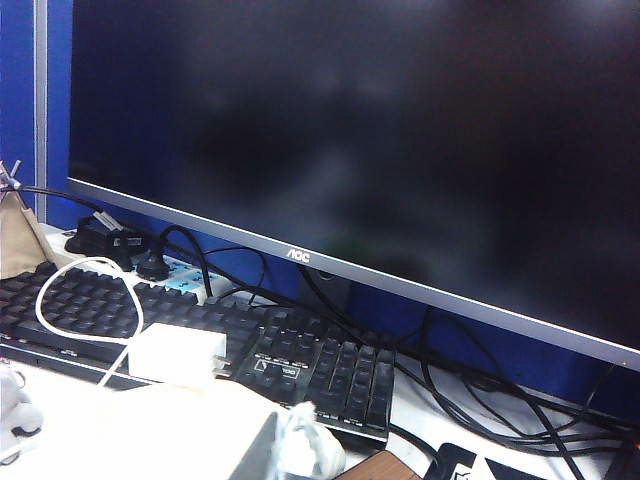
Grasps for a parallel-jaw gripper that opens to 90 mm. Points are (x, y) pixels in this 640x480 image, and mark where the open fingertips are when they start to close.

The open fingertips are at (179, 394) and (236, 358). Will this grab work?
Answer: Yes

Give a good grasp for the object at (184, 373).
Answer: [[168, 399], [233, 348]]

